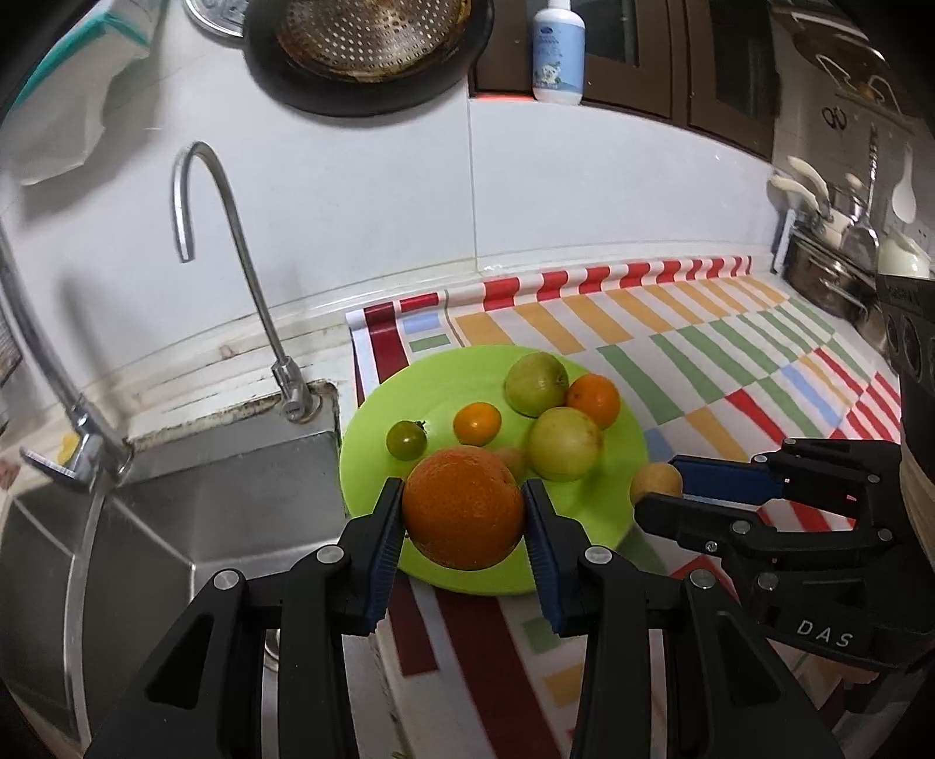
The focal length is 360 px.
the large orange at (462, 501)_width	1.4 in.
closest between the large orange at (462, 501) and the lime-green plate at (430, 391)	The large orange.
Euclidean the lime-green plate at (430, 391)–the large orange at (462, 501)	8.4 in.
